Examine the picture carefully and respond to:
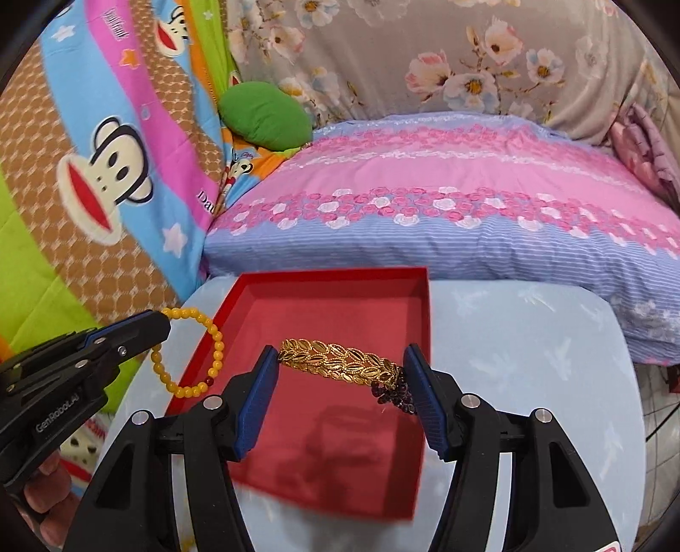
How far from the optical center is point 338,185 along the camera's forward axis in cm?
50.4

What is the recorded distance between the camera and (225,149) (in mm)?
615

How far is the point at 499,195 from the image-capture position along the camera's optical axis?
1.219ft

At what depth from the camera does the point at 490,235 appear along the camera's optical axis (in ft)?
1.00

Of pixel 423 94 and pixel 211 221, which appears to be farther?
pixel 423 94

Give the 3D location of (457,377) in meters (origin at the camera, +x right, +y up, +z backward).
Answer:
(0.110, -0.086, -0.221)

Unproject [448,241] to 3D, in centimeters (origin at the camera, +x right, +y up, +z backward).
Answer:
(14.1, 5.8, -32.3)

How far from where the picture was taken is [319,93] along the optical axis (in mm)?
841

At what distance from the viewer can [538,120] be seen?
0.65 meters

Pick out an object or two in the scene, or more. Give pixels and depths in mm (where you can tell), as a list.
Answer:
- gold leaf-pattern bangle [336, 359]
- bracelet [213, 340]
- pale blue table [531, 340]: 220 mm

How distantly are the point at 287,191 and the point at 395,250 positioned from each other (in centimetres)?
30.8

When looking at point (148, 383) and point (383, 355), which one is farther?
point (148, 383)

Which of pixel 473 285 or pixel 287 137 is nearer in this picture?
pixel 473 285

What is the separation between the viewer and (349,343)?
0.915 feet

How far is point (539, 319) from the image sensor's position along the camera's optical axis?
23.4 cm

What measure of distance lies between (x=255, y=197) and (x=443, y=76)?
0.80 m

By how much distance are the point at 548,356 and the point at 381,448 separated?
0.19 metres

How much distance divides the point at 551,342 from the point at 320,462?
0.26m
